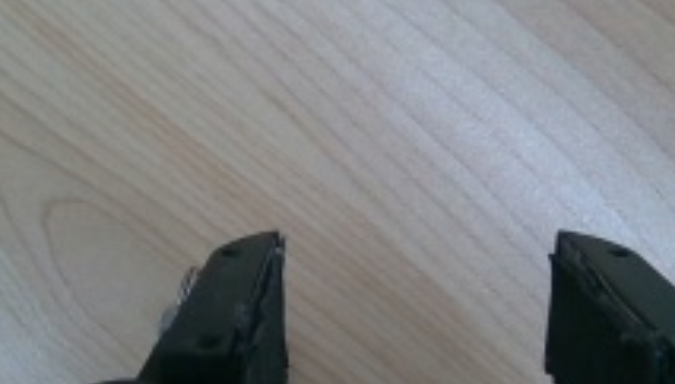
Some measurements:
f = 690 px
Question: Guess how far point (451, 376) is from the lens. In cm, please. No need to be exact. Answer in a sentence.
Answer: The z-distance from the camera to point (451, 376) is 16 cm.

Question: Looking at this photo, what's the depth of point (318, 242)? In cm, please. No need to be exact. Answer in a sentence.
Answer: Looking through the camera, point (318, 242) is about 17 cm away.

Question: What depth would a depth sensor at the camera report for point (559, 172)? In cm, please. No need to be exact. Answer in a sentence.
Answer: The camera depth at point (559, 172) is 16 cm.

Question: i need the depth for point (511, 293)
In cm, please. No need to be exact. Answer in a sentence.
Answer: Point (511, 293) appears at a camera distance of 16 cm.

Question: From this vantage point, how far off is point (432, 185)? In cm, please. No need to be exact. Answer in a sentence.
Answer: Measured from the camera, point (432, 185) is 16 cm away.

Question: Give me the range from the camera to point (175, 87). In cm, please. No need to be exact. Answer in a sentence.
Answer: Seen from the camera, point (175, 87) lies at a depth of 17 cm.

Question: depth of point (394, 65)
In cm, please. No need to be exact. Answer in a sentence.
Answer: The distance from the camera to point (394, 65) is 17 cm.

